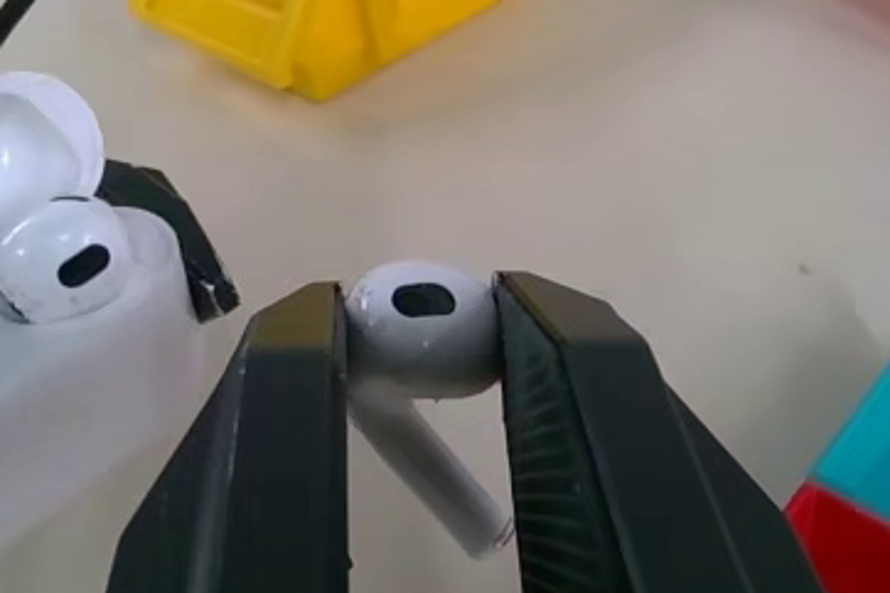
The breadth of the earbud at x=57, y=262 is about 0.7 inches.
